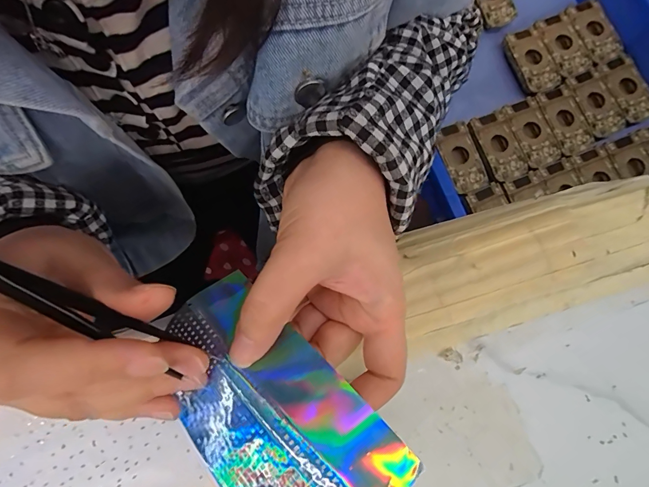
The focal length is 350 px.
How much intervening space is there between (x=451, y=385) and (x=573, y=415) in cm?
7.4

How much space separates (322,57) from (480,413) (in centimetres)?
21.9

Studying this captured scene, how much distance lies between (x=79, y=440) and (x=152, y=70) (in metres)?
0.217

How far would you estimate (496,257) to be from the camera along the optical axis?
220 millimetres

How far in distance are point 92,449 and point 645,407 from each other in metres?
0.332

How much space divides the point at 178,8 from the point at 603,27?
603 millimetres

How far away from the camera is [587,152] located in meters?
0.460

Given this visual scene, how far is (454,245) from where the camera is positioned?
8.90 inches

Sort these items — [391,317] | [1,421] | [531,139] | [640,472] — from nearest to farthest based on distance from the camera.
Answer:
[391,317], [640,472], [1,421], [531,139]

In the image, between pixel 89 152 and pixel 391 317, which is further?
pixel 89 152

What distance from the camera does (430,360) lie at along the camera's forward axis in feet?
0.706

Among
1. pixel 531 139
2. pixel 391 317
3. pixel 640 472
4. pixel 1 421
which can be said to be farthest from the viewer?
pixel 531 139

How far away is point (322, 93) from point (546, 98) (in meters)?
0.426

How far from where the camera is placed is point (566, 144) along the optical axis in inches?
18.28

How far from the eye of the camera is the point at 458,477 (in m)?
0.202

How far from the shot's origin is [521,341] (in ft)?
0.705

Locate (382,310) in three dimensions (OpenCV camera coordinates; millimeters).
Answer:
(27, 31, 161)

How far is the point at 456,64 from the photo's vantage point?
25.0cm

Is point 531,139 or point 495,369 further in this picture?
point 531,139

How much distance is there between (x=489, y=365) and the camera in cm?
21.3

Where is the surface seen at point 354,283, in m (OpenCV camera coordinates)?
(0.014, 0.019, 0.160)

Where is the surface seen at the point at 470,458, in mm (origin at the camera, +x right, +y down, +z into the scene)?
(87, 127, 203)
